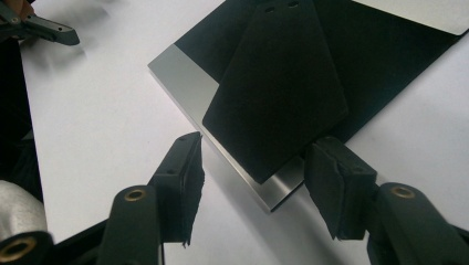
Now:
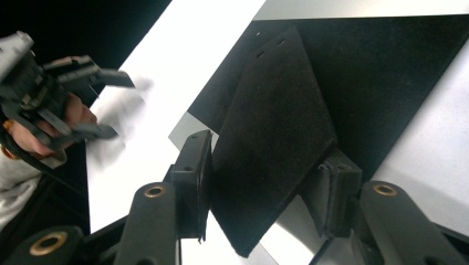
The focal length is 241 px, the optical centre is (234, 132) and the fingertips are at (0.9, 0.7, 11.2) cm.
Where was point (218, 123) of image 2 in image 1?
[212, 65]
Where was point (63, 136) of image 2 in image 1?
[8, 25]
